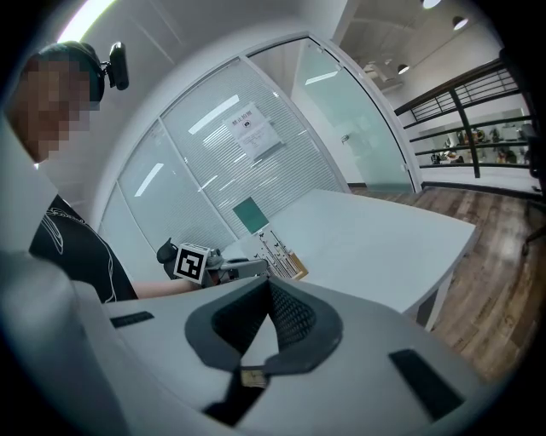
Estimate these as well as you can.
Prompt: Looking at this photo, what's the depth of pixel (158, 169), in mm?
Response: 1081

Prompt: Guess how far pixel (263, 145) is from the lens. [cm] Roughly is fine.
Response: 103

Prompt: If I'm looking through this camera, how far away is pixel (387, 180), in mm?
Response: 1448

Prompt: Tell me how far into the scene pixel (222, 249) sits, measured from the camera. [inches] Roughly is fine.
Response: 49

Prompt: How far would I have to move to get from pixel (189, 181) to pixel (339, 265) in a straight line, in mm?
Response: 1345

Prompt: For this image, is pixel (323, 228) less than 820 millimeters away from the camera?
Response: Yes.

